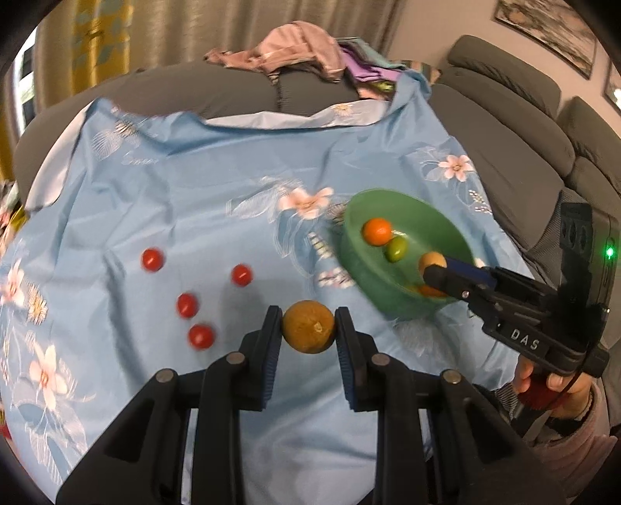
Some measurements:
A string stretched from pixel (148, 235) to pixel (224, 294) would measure 13.6 centimeters.
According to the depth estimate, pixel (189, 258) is 29.2 centimeters from the camera.
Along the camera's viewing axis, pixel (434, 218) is 35.6 centimeters out.
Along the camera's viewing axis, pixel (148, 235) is 26.5 centimeters out.
